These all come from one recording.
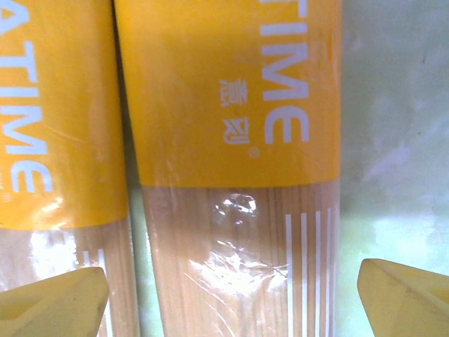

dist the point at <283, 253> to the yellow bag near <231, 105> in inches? approx 2.3 in
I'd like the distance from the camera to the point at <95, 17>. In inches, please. I'd say 3.8 in.
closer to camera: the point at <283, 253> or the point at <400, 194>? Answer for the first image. That would be the point at <283, 253>.
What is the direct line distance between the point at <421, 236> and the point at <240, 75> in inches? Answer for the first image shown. About 4.5 in, straight-line.
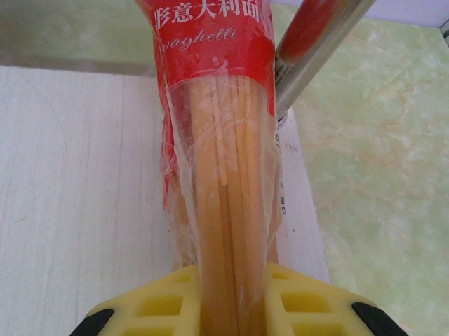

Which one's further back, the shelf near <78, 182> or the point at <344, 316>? The shelf near <78, 182>, it's more distant.
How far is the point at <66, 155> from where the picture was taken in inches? It's 5.2 in away.
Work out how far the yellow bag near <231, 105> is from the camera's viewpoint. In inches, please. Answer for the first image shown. Somewhere near 3.7 in.
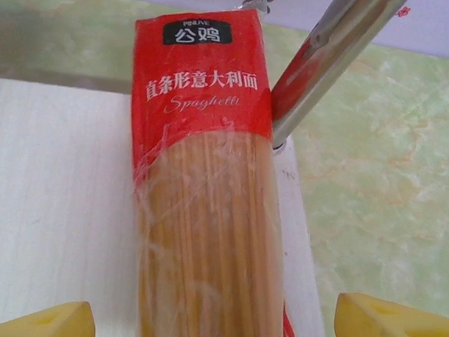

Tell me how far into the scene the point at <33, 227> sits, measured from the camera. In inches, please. The camera is 6.0 in from the point at <33, 227>.
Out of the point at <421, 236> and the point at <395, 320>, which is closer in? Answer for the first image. The point at <395, 320> is closer to the camera.
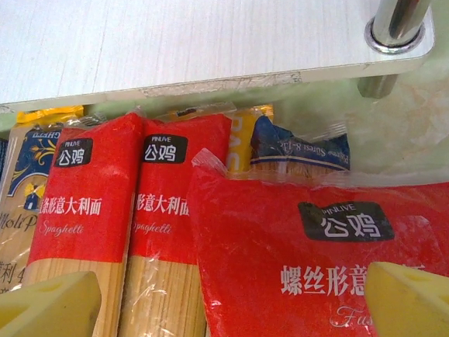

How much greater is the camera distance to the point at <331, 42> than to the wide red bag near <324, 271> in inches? Around 1.6 in deeper.
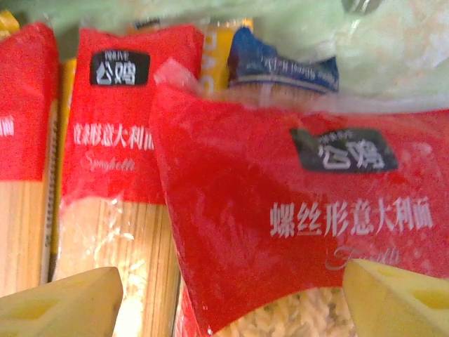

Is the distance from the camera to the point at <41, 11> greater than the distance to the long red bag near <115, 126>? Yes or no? yes
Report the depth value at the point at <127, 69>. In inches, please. I'd say 6.0 in.
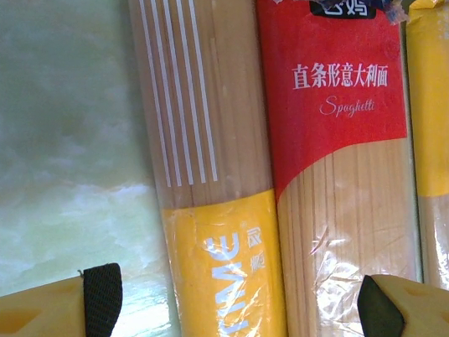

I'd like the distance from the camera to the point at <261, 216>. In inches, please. About 6.6 in from the camera.
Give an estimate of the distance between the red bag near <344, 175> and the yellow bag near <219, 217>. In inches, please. Roughly 2.7 in in a straight line.
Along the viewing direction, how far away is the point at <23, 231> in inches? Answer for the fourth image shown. I'd say 9.5 in.
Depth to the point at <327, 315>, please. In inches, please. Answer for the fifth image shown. Maybe 4.3 in.
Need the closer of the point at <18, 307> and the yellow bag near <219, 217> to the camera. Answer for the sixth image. Pretty sure it's the point at <18, 307>.
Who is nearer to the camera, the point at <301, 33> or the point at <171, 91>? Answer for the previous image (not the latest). The point at <171, 91> is closest.
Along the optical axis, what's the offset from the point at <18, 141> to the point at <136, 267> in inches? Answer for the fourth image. That's about -3.7 in.
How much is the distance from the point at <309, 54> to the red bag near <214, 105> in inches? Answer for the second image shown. That's roughly 3.0 in.
